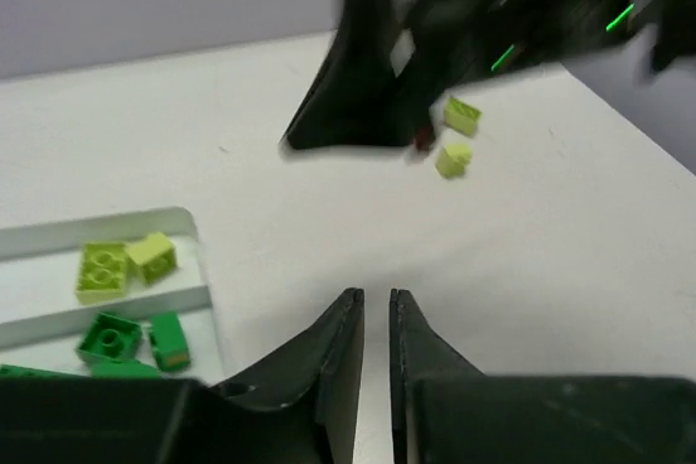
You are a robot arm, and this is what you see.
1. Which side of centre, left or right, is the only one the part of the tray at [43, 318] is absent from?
right
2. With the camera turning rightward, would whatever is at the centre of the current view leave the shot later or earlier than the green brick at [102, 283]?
later
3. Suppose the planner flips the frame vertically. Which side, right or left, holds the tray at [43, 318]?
left
